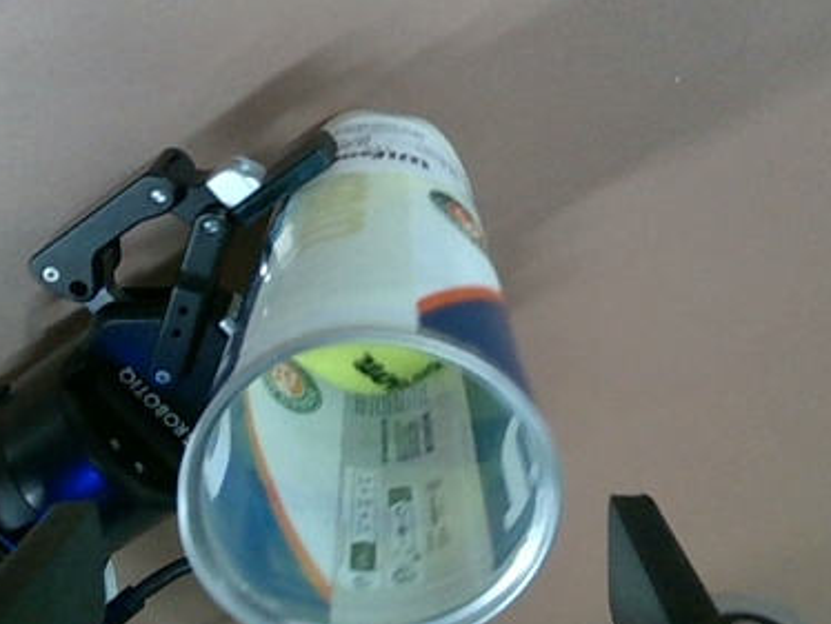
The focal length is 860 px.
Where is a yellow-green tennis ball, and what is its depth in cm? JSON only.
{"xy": [356, 367], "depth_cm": 25.2}
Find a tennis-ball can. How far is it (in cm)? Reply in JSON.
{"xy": [372, 489], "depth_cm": 22.0}
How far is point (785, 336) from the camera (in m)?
0.41
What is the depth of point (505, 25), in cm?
34.4
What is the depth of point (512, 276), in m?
0.39
